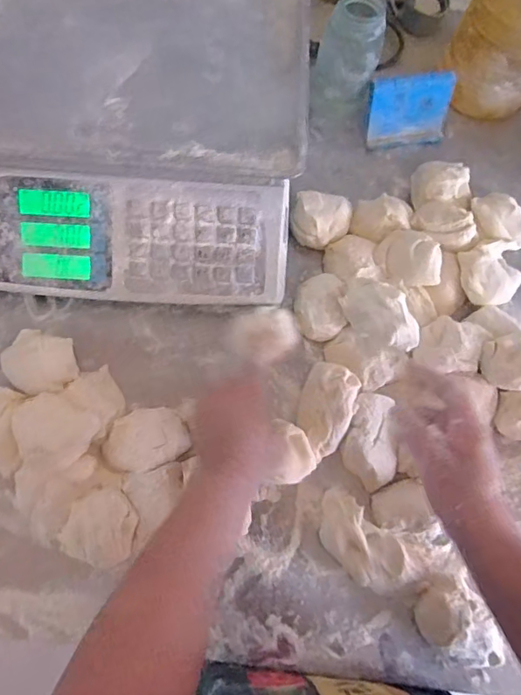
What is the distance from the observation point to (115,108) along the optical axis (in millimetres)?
485

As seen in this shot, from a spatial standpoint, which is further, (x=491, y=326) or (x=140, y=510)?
(x=491, y=326)

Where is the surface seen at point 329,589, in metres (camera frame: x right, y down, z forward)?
(0.063, 0.223, 0.472)

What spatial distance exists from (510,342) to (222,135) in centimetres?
34.2

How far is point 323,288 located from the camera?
518mm

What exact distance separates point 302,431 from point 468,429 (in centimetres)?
15.6

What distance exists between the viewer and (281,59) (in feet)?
1.643

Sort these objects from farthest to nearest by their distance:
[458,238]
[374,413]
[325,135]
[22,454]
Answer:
[325,135] → [458,238] → [374,413] → [22,454]

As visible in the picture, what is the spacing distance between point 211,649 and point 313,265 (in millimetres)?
390

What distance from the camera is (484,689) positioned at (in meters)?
0.457

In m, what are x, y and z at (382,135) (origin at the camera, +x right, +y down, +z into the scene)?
(0.147, -0.255, 0.602)

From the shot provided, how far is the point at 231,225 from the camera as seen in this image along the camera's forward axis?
49.9 centimetres

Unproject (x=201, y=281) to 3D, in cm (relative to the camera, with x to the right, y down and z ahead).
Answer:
(-6.1, -6.9, 51.4)

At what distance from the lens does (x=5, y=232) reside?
1.616 ft

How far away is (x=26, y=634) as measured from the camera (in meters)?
0.445

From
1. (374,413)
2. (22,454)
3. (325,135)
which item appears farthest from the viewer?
(325,135)

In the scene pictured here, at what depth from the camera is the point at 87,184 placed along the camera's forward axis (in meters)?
0.483

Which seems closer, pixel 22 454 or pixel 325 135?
pixel 22 454

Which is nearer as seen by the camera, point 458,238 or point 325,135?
point 458,238

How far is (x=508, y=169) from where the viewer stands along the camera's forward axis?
61.1cm

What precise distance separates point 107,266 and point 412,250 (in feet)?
1.028

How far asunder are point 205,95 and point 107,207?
0.147 meters

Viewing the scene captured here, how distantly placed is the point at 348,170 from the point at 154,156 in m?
0.245
